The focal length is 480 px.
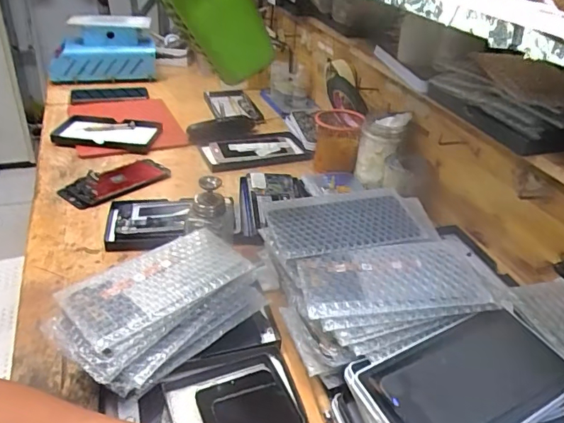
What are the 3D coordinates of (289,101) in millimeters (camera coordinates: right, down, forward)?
(16, -253, 1107)

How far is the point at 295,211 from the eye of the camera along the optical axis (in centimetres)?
53.4

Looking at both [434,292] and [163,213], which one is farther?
[163,213]

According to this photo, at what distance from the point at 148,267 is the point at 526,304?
383mm

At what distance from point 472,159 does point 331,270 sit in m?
0.322

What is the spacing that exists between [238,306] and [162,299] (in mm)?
98

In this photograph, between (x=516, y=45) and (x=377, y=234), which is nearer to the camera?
(x=516, y=45)

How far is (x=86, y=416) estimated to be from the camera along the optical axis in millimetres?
336

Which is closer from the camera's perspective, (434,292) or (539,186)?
(434,292)

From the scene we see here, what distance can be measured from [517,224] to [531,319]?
163 mm

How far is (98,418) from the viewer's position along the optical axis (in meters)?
0.330

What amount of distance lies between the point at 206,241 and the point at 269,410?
18.4cm

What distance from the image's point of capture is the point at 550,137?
0.474 meters

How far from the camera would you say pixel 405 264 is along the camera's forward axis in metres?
0.487

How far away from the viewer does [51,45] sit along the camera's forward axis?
1.886 meters

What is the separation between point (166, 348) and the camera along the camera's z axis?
436mm

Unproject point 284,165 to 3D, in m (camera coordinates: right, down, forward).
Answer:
(0.005, -0.082, 0.848)

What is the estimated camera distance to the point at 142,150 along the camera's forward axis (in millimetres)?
831

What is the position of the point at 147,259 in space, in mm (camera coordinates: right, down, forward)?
(-135, 48, 481)

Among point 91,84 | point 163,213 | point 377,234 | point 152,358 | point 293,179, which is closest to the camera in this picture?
point 152,358

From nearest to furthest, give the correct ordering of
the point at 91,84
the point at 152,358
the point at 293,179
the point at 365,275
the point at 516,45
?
the point at 516,45 < the point at 152,358 < the point at 365,275 < the point at 293,179 < the point at 91,84

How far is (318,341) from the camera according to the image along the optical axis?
1.474 feet

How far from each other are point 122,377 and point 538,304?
0.410m
